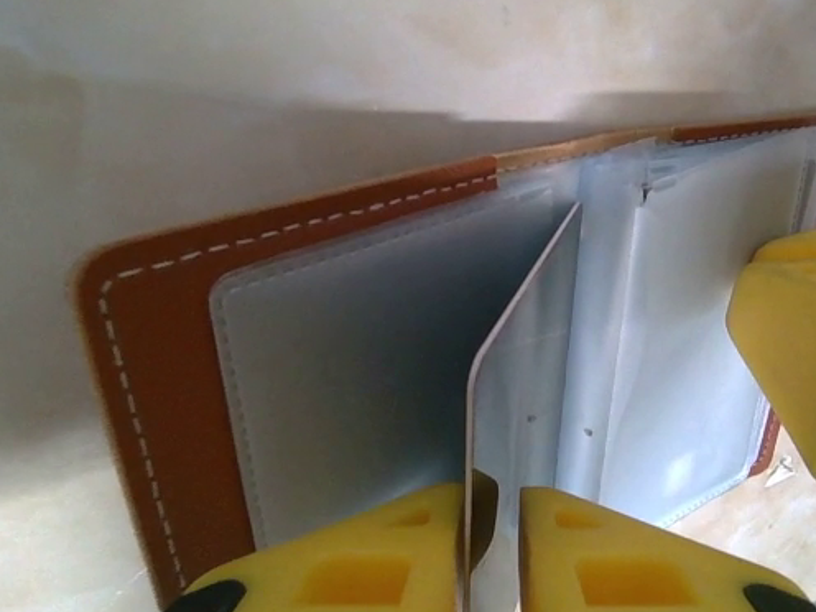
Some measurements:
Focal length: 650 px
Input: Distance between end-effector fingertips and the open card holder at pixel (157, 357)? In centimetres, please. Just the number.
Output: 5.2
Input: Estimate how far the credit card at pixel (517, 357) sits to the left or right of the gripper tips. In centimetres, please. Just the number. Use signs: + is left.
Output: -0.4
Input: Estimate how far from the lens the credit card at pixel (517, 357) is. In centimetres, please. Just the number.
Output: 11.7
